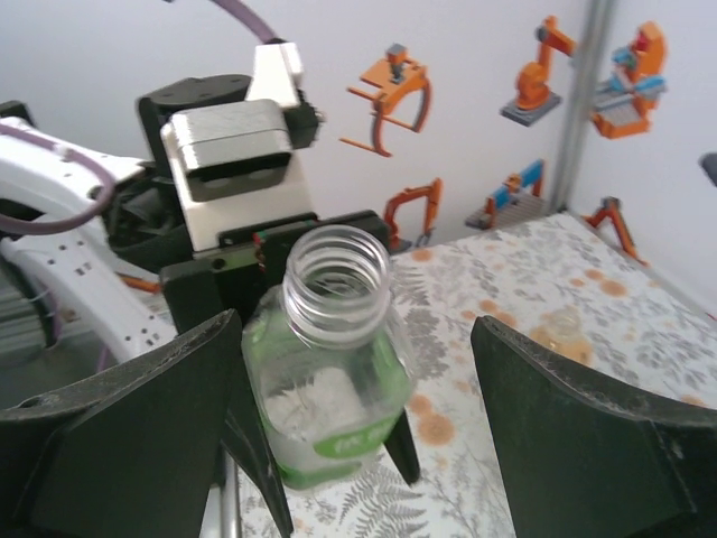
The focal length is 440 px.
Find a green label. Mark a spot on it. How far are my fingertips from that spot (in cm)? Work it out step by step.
Where the fingertips would meet: at (355, 324), depth ≈ 14.9 cm
Green label: at (356, 443), depth ≈ 15.5 cm
Ahead = object depth - fingertip depth = 15.5 - 14.9 = 0.6 cm
Right of the fingertips ≈ 0.0 cm
Down from the fingertips ≈ 4.3 cm
Distance = √(ahead² + right² + down²) = √(0.6² + 0.0² + 4.3²) = 4.3 cm
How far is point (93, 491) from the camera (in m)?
0.07
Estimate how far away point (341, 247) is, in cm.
13.3
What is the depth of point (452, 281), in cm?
78.2
